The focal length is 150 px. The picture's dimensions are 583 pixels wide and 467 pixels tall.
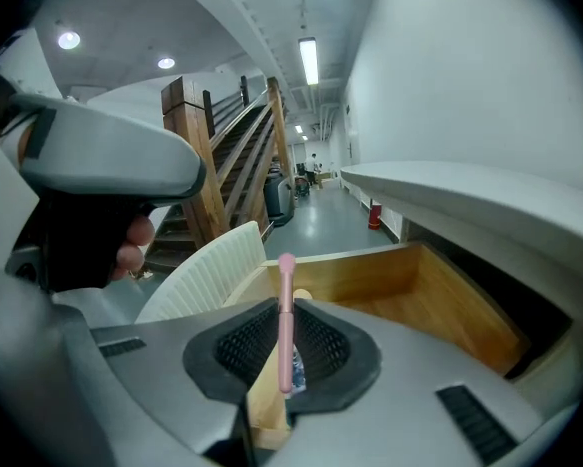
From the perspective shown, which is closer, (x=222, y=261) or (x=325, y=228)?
(x=222, y=261)

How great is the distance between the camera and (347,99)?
6.985 ft

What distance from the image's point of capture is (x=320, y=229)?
191.2cm

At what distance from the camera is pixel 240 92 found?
129.37 inches

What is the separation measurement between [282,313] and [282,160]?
262.1 cm

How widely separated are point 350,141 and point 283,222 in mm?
2188

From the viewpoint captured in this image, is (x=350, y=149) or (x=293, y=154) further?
(x=293, y=154)

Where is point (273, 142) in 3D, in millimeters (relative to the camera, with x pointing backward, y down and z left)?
(-2084, -1396, 274)

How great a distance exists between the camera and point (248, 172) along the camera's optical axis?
3.975ft

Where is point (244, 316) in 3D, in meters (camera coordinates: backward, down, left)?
(-0.077, 0.047, 0.026)

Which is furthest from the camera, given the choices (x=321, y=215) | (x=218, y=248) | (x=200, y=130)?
(x=321, y=215)

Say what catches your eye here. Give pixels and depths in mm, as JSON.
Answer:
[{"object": "slim pink makeup stick", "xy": [286, 319], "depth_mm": 103}]

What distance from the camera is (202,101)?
542mm

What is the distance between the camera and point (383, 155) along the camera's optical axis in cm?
129.5

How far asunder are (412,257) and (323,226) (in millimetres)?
1796

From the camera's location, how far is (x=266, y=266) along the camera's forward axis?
0.807 ft

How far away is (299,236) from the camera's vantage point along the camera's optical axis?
1.843 m

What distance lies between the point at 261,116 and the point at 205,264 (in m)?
1.855
